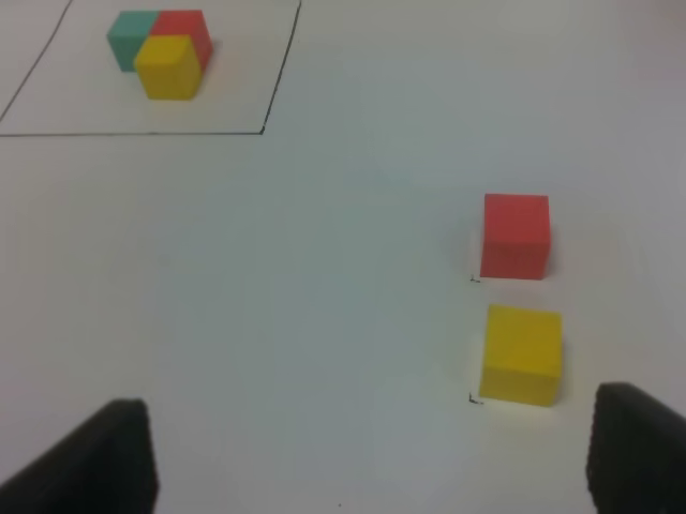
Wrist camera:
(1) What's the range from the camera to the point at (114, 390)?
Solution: Approximately 37.0 cm
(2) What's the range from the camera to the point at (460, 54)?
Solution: Approximately 52.7 cm
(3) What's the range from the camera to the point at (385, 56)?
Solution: Approximately 53.6 cm
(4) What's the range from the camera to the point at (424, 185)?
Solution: Approximately 44.3 cm
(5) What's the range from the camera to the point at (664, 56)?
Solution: Approximately 50.0 cm
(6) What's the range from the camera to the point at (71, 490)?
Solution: Approximately 9.5 cm
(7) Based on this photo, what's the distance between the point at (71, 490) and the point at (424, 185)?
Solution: Approximately 37.1 cm
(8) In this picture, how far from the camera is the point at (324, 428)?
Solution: Approximately 34.2 cm
